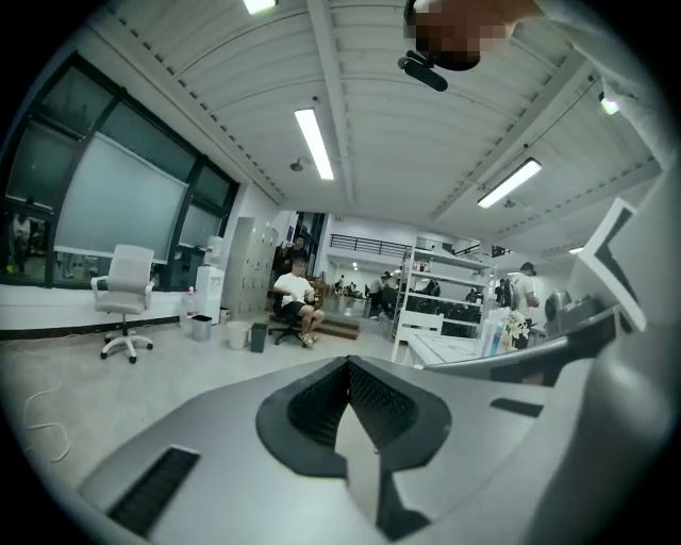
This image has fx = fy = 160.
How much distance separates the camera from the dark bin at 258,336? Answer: 1.65 metres
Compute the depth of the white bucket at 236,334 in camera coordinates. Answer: 1.55 metres
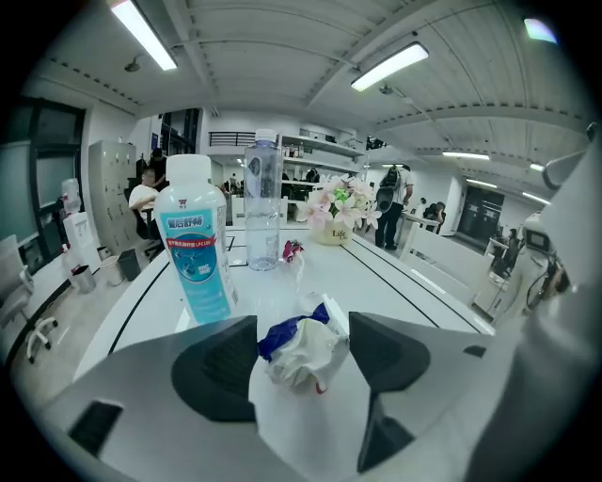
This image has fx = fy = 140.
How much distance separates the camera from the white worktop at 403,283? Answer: 0.25 metres
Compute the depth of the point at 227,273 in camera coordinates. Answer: 0.14 metres
